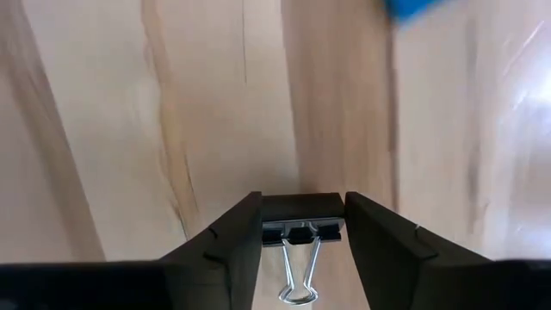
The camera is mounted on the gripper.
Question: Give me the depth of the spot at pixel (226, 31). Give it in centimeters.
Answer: Looks like 10.2 cm.

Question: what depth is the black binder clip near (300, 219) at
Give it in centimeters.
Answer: It's roughly 10.3 cm from the lens.

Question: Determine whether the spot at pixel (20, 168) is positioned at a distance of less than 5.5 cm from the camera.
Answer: No.

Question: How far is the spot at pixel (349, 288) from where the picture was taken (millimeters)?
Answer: Roughly 136 mm from the viewpoint.

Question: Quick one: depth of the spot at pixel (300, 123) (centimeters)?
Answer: It's roughly 11.3 cm from the lens.

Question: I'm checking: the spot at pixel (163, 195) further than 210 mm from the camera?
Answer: No.

